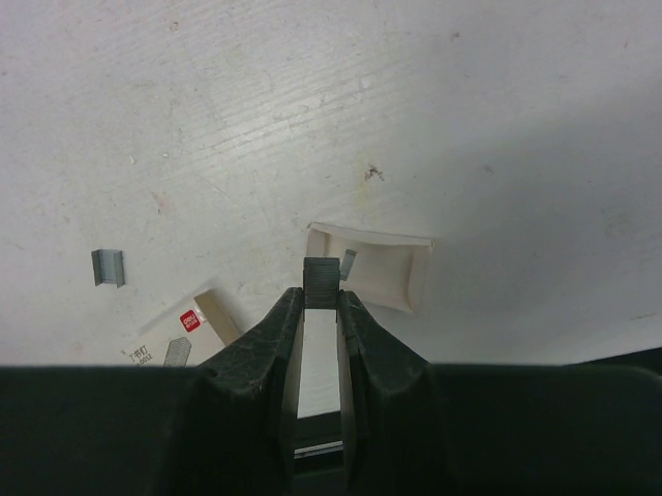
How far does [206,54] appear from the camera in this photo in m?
0.172

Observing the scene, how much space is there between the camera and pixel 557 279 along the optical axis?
6.61 inches

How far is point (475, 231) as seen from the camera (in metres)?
0.170

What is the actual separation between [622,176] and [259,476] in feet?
0.546

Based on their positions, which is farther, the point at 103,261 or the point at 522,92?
the point at 103,261

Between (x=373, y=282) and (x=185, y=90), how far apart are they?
11.8cm

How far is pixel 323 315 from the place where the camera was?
191mm

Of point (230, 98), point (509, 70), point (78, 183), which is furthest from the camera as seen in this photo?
point (78, 183)

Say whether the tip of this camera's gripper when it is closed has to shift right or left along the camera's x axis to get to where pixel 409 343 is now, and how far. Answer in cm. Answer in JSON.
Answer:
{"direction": "right", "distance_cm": 4.0}

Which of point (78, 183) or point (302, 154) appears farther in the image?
point (78, 183)

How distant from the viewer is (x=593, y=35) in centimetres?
14.6

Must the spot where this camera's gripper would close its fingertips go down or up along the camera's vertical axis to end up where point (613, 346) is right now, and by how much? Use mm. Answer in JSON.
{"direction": "down", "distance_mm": 24}

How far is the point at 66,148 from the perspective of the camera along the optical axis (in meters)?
0.194

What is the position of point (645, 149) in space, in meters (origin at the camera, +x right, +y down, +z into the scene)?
(0.119, -0.037, 0.151)

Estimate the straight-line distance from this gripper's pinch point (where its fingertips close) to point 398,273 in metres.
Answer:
0.046

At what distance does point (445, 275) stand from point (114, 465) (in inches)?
6.35

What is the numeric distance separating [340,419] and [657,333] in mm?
144

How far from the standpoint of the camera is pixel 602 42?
0.146 metres

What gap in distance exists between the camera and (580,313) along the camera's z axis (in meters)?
0.169

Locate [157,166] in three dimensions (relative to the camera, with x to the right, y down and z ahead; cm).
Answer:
(-7.9, -3.7, 18.8)

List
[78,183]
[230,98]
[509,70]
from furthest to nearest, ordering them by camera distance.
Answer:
[78,183] > [230,98] > [509,70]

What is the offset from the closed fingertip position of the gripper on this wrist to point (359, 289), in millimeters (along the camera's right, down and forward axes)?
(17, 1, 35)

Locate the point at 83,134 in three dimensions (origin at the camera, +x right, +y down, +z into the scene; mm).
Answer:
(-116, -53, 191)

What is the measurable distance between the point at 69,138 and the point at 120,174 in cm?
3.0

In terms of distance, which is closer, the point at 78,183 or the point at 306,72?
the point at 306,72

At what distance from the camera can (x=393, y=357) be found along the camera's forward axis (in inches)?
3.32

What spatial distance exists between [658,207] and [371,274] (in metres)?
0.114
